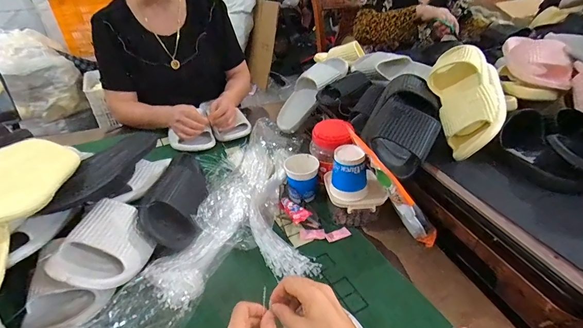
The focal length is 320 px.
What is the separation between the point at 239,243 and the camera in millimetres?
555

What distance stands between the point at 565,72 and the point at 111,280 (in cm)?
92.0

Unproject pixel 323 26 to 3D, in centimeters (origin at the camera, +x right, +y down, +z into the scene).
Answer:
(16.9, -73.4, 171.2)

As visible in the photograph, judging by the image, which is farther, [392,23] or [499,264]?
[392,23]

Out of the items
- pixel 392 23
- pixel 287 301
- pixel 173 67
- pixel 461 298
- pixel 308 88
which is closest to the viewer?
pixel 287 301

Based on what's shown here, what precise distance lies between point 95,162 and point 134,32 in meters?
0.586

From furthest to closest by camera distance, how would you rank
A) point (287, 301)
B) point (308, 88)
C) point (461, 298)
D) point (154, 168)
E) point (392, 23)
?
point (392, 23) → point (308, 88) → point (154, 168) → point (461, 298) → point (287, 301)

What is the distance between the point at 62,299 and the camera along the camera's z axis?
47.8cm

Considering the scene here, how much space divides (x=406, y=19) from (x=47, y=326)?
1264 millimetres

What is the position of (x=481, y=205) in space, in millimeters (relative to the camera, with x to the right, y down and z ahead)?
(303, 65, 513)

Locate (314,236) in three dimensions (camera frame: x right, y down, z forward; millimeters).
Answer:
(43, 135, 595)

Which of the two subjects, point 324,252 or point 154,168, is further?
point 154,168

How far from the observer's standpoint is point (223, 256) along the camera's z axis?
1.724 ft

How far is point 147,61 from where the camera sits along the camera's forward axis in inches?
39.89

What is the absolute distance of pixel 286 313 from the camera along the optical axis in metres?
0.395

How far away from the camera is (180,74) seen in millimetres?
1043

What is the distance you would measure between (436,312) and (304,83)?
2.168 feet

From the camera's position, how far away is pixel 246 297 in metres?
0.529

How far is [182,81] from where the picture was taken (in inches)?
41.21

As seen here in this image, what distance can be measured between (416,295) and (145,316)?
1.284ft

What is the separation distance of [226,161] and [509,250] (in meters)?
0.610

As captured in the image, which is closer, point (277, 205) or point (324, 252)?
point (324, 252)

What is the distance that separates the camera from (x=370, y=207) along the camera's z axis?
584 millimetres
